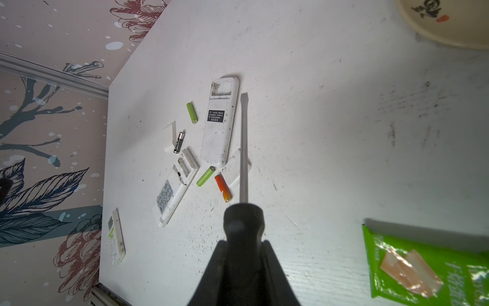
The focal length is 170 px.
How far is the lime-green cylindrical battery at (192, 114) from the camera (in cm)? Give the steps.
True span ≈ 4.5 cm
Endpoints: (188, 102), (195, 123)
Span in the image = √((195 − 188)² + (123 − 102)²) = 22 px
Depth = focal length × true span / span in the image = 170 × 4.5 / 22 = 34.8 cm
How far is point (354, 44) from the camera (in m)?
0.178
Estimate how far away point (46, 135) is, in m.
0.616
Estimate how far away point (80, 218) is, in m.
0.640
